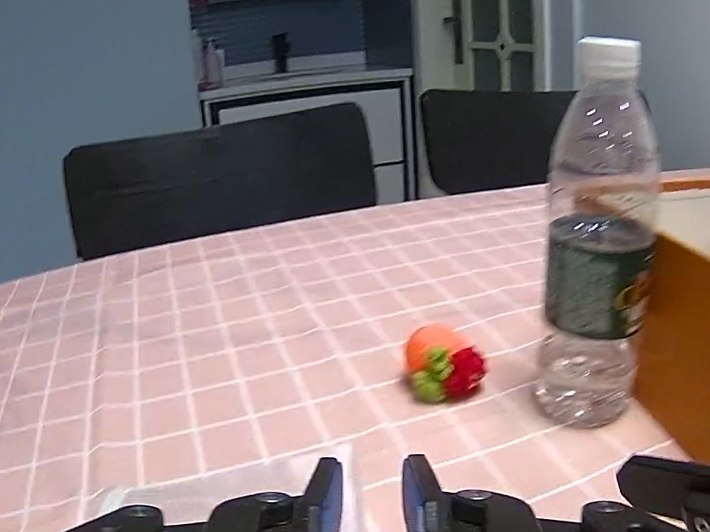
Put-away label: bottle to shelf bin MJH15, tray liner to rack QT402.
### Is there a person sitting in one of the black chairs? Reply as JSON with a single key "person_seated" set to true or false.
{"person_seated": false}

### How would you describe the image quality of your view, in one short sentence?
The picture is somewhat soft and grainy, but the main objects are easy to make out.

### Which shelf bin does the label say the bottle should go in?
Bin MJH15

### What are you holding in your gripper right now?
Nothing, it's empty

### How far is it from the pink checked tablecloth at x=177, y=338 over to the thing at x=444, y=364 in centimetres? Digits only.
23.7

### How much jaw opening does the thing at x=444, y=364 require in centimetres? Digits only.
5.1

